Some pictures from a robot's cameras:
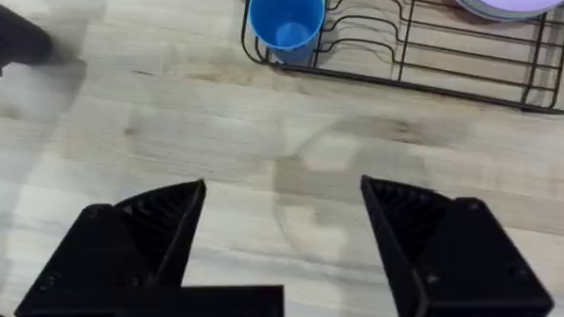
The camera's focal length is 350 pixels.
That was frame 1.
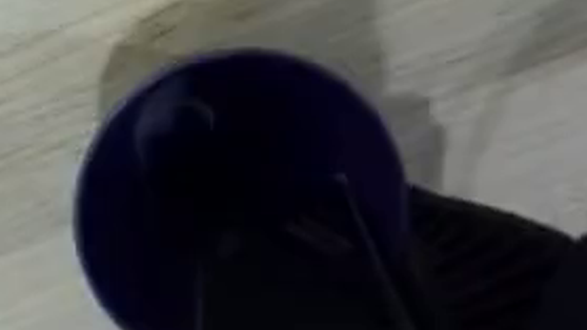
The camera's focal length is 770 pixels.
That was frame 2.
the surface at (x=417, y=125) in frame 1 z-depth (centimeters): 46.1
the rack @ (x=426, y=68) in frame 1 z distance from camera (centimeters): 45.6
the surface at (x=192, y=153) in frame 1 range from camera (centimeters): 48.2
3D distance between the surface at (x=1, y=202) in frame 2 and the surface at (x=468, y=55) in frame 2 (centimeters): 17.5
